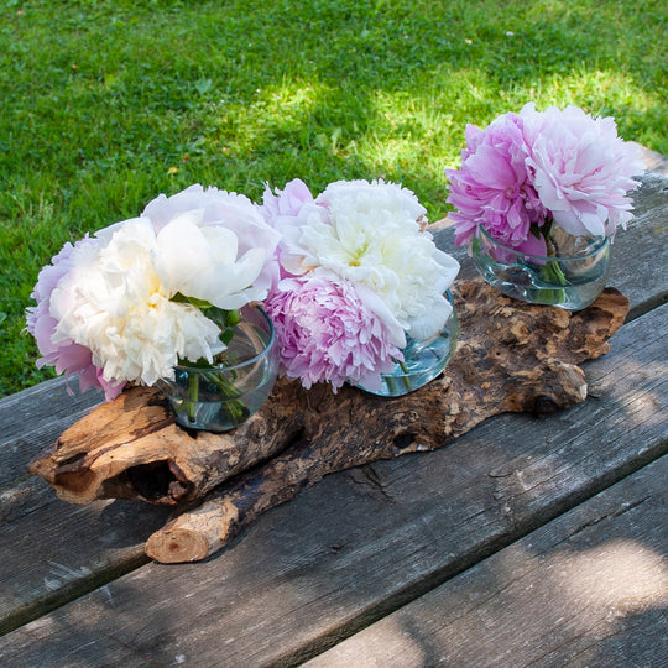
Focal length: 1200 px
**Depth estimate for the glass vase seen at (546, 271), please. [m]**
About 1.121 m.

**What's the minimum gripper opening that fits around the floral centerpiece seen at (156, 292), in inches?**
Probably around 7.8 in.

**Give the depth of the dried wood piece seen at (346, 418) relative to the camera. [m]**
Depth: 1.059 m.

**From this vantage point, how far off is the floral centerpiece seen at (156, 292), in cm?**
The depth is 87.4 cm.

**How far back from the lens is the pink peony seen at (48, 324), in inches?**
Roughly 36.0 in.

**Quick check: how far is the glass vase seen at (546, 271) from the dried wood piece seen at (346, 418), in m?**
It comes to 0.237 m.

